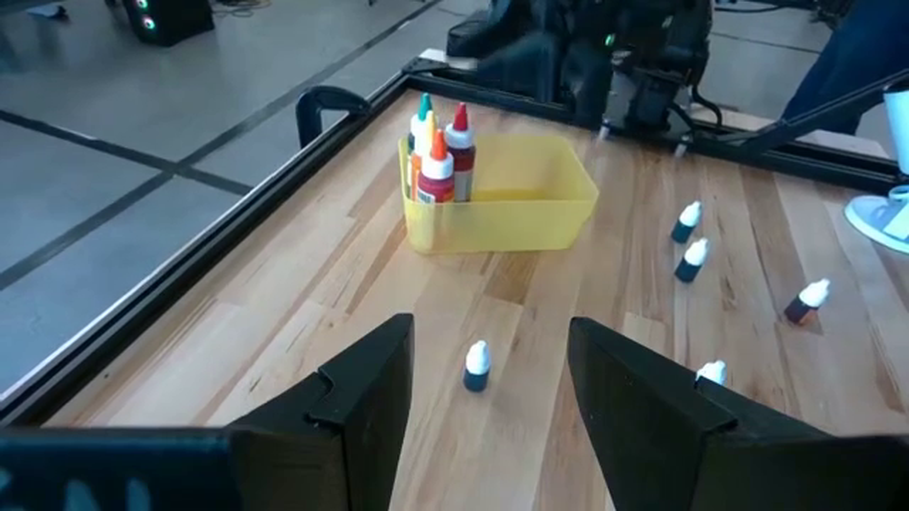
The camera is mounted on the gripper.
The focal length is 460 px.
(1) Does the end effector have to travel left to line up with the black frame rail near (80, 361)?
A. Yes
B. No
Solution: A.
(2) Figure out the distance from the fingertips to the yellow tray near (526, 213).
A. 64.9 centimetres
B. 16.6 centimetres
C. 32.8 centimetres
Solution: C.
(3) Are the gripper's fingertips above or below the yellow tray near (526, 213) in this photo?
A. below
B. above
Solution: A.
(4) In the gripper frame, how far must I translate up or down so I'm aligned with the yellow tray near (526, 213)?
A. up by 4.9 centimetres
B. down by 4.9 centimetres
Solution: B.
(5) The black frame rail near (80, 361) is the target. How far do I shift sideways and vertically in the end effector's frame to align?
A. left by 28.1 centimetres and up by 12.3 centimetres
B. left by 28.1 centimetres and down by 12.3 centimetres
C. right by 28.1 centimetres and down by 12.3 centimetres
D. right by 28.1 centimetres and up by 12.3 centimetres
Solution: B.
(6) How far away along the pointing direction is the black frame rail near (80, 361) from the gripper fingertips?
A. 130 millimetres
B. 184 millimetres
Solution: B.
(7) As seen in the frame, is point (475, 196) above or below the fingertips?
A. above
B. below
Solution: A.
